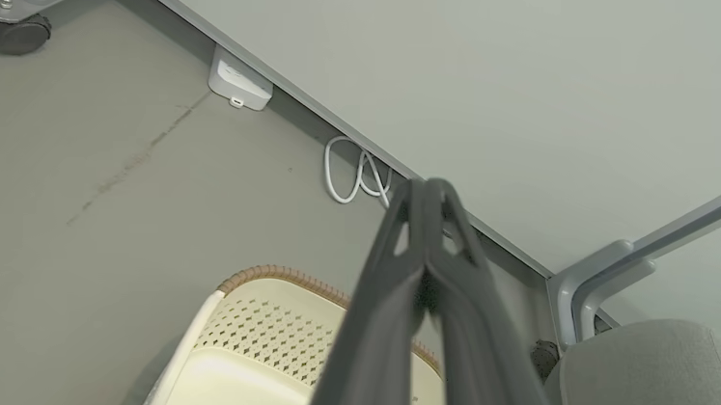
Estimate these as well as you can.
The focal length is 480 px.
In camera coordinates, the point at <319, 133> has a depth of 86 cm.
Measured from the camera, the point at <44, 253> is 51 cm away.
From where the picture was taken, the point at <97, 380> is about 48 cm away.
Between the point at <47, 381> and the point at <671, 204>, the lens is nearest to the point at <47, 381>.
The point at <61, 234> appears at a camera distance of 53 cm.
